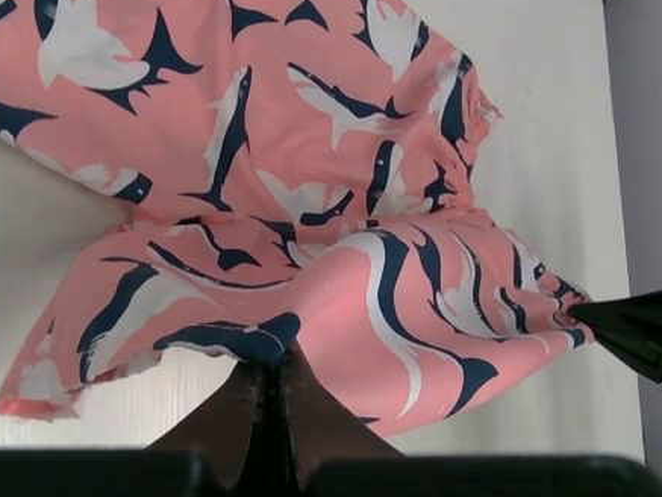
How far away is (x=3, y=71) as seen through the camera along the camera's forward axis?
37.0cm

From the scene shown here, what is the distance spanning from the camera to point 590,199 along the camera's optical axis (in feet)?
2.521

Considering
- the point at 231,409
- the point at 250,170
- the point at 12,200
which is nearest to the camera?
the point at 231,409

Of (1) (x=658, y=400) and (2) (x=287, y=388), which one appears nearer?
(2) (x=287, y=388)

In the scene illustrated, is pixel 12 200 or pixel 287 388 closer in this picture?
pixel 287 388

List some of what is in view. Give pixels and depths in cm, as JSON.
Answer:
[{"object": "pink shorts", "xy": [246, 178], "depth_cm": 46.0}]

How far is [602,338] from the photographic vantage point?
0.519 meters

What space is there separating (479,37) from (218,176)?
0.385 meters

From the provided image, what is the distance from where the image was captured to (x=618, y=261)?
0.788 meters

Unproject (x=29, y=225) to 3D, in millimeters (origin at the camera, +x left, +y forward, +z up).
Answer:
(199, 376, 16)

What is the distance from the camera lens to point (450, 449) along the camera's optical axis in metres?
0.572

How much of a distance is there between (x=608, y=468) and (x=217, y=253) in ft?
1.310

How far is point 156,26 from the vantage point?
435 millimetres

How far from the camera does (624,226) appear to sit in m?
0.872

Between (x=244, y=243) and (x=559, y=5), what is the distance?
22.65 inches

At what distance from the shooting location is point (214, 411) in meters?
0.094

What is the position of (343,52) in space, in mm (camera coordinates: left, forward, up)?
(-10, 552, 179)

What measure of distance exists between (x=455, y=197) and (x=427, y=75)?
12.8cm
